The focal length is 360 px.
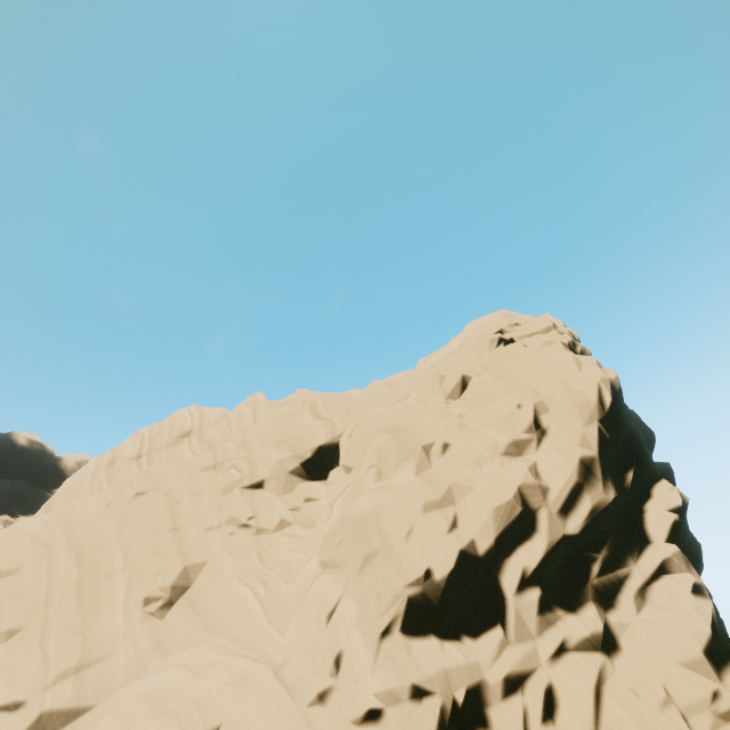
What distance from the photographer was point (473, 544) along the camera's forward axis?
409 inches

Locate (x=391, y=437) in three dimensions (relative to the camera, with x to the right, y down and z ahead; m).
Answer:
(0.99, 2.68, 13.51)

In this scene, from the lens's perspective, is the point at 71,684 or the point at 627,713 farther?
the point at 71,684

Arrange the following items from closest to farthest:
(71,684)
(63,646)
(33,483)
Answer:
(71,684), (63,646), (33,483)

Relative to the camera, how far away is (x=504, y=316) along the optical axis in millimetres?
19828

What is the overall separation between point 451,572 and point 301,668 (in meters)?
4.57

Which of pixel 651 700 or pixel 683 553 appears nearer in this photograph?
pixel 651 700

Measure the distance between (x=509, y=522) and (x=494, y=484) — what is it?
1115 millimetres

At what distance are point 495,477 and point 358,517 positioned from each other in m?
4.42

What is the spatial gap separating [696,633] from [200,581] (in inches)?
627

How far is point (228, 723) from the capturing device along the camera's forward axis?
8180 mm

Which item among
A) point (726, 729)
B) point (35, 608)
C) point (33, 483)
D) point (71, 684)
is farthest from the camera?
point (33, 483)

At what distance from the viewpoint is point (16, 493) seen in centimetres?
6525

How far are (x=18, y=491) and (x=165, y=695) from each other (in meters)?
82.3

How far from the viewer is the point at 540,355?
15.1 m

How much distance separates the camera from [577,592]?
1017 cm

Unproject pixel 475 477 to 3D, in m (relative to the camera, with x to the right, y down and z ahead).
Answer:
(3.48, 3.55, 11.54)

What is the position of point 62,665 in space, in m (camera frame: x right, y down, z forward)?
(-8.86, 8.79, 10.68)

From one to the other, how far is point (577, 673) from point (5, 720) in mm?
14816

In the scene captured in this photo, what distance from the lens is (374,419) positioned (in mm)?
16141

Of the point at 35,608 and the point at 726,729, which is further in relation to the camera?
the point at 35,608

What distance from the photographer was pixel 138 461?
962 inches

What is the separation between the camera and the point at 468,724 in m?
8.52
